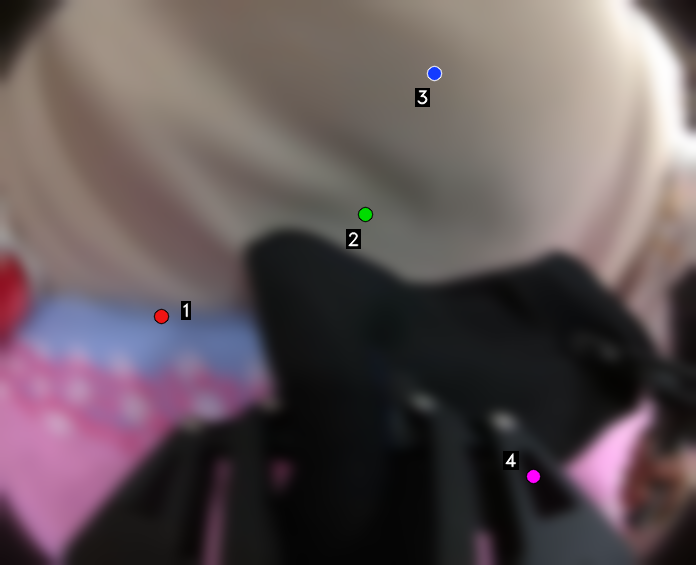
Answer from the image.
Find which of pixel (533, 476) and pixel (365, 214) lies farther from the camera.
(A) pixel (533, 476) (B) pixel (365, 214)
B
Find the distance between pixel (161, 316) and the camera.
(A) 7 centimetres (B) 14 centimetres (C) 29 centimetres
C
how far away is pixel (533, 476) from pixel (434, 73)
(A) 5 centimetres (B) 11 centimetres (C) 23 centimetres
C
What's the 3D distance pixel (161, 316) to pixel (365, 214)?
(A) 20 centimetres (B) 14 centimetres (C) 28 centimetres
C
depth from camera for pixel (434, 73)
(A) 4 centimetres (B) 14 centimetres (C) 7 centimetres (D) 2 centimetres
B
